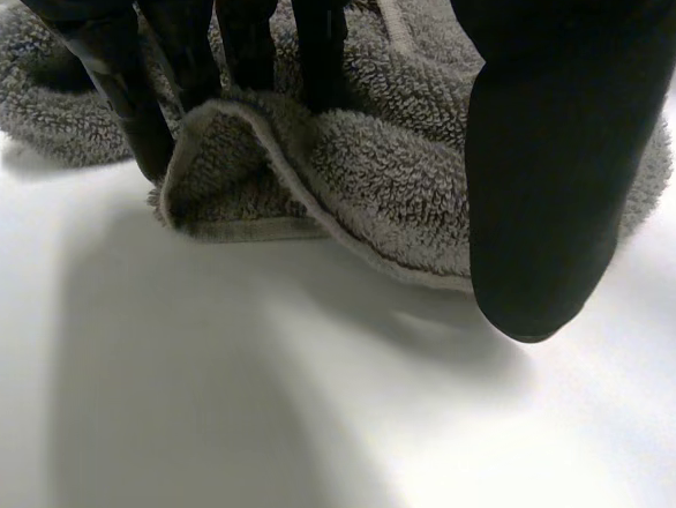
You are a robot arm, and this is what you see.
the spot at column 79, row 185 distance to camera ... 0.333 m.
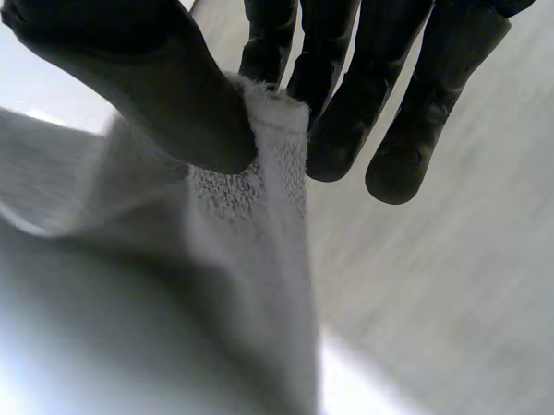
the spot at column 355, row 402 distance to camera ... 0.574 m.
